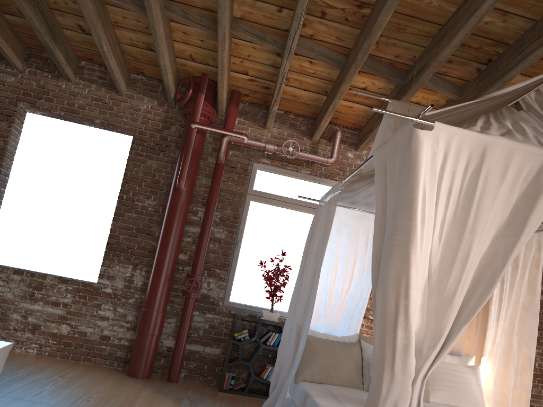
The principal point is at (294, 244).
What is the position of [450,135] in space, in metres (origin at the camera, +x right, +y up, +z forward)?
(0.74, 0.52, 2.23)

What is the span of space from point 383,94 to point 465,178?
9.75ft

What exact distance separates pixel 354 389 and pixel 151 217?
120 inches

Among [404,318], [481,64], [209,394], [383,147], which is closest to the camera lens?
[404,318]

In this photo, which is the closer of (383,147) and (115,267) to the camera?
(383,147)

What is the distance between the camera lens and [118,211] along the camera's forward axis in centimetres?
538

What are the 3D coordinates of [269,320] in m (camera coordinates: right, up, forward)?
(-0.28, -0.86, 5.25)

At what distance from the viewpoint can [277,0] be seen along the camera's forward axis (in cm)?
379

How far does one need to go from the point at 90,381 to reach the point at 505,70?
461 centimetres

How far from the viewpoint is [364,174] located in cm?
366

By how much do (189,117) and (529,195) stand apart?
4.01 meters

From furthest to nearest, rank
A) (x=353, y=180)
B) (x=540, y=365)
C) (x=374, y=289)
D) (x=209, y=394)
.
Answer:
1. (x=540, y=365)
2. (x=209, y=394)
3. (x=353, y=180)
4. (x=374, y=289)

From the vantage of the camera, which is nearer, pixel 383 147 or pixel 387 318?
pixel 387 318

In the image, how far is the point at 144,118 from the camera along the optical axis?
551 cm

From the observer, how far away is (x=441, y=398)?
13.3 feet

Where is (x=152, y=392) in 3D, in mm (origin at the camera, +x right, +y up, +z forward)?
(-1368, -1434, 4514)

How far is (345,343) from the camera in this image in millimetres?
4171

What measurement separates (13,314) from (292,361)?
10.8 ft

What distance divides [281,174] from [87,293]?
8.64ft

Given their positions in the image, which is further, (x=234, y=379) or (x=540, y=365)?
(x=540, y=365)

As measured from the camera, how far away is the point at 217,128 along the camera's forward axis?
16.6ft

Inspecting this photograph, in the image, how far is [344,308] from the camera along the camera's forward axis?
170 inches

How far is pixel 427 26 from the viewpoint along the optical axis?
377cm
